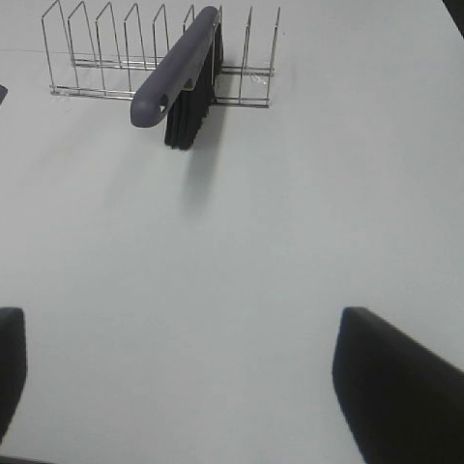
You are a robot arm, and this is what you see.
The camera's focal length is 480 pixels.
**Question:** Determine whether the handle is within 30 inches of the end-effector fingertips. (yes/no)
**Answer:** yes

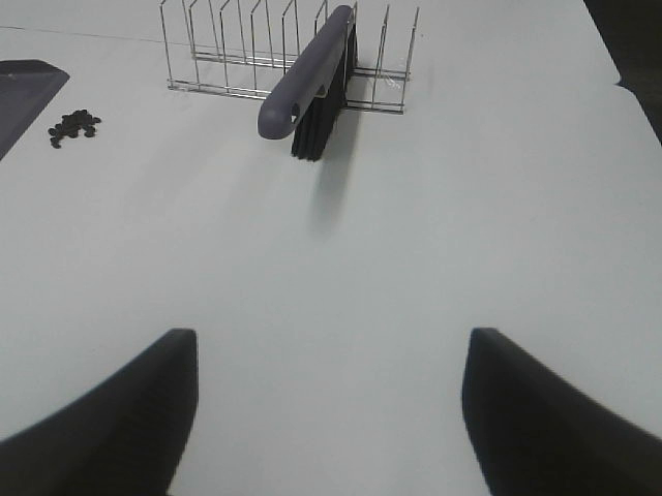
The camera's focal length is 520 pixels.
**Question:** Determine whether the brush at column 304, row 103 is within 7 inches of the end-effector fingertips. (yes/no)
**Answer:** no

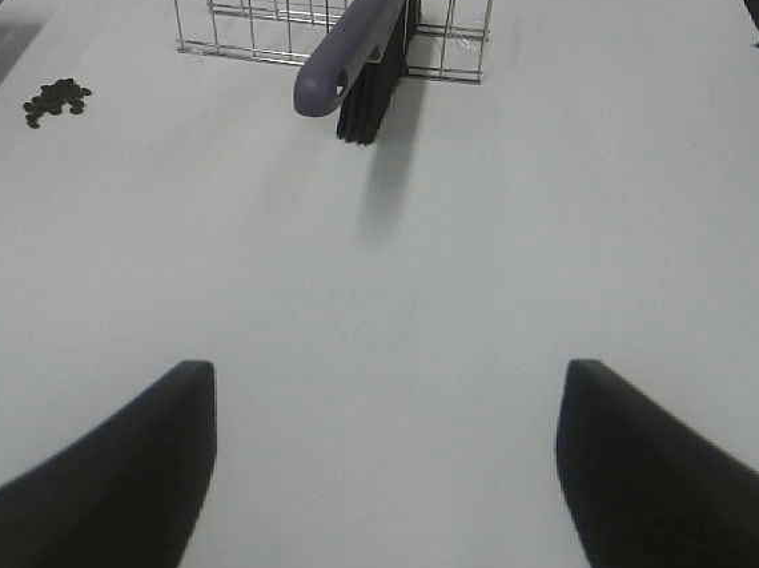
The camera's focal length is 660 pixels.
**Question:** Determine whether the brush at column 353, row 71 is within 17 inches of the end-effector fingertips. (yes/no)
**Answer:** yes

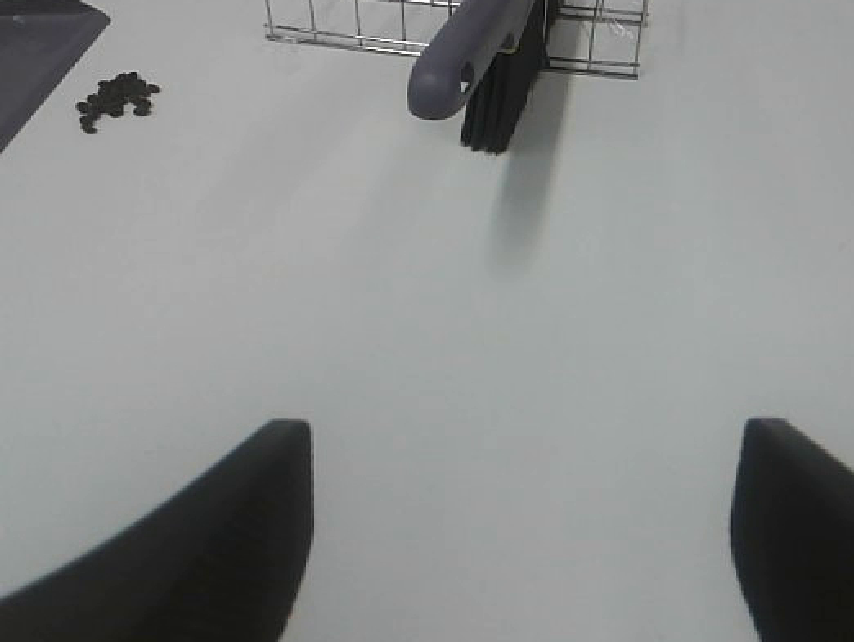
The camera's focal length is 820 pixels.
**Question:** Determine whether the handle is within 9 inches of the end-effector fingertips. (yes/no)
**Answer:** no

